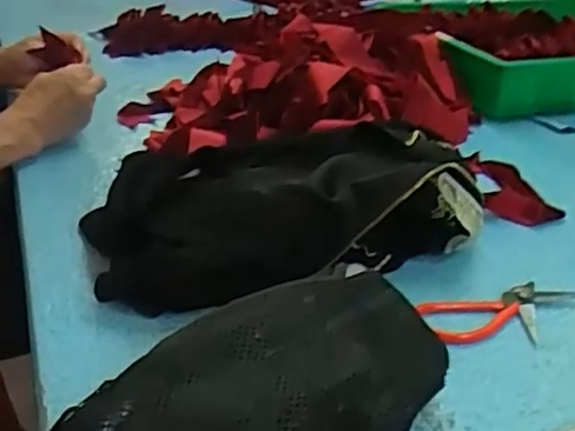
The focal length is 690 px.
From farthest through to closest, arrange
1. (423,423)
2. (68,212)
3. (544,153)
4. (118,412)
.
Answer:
(544,153) > (68,212) > (423,423) > (118,412)

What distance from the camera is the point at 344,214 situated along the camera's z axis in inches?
22.03

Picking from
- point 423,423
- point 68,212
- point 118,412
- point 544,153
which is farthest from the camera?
point 544,153

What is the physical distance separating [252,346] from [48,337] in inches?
8.45

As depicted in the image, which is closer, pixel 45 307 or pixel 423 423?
pixel 423 423

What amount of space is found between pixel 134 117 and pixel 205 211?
0.37 metres

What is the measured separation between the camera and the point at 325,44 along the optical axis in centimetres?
89.1

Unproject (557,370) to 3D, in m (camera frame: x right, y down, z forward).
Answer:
(0.195, 0.112, 0.505)

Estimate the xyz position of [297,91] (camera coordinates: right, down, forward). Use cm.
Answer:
(1.0, -13.1, 73.0)

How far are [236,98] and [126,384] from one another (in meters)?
0.45

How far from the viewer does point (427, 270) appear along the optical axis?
0.60 meters

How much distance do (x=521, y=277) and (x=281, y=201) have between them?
219mm

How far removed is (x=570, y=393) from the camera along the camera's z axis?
486 mm

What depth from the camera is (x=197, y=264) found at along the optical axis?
54.2 cm

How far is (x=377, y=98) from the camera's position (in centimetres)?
67.0

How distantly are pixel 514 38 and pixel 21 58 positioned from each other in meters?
0.71

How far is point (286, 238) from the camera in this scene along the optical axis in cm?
55.4

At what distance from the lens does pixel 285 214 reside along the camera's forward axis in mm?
558

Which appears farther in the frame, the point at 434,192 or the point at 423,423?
the point at 434,192

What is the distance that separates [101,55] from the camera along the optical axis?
3.494 ft

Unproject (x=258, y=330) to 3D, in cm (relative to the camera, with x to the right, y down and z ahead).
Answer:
(-1.6, 6.4, 38.7)

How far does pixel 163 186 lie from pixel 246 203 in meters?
0.07

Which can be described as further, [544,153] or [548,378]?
[544,153]
